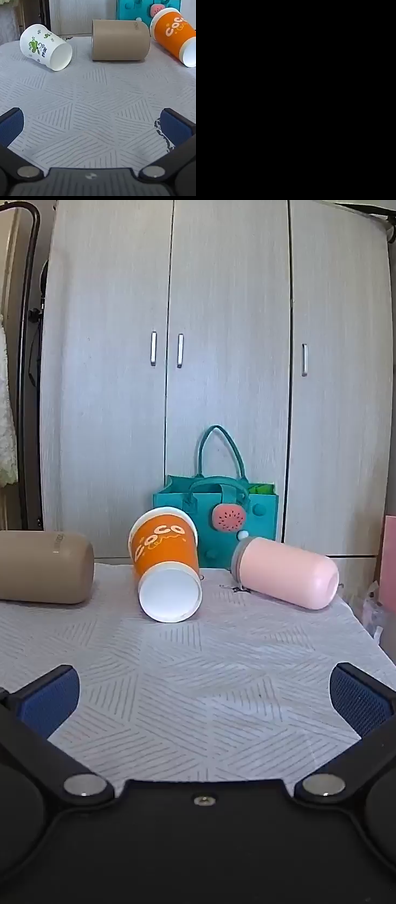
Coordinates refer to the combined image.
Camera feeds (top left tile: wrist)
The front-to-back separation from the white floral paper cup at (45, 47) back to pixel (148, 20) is 55.9 centimetres.
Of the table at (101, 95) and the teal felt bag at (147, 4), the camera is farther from the teal felt bag.
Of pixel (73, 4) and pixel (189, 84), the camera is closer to pixel (189, 84).
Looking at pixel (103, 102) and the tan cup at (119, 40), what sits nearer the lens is pixel (103, 102).
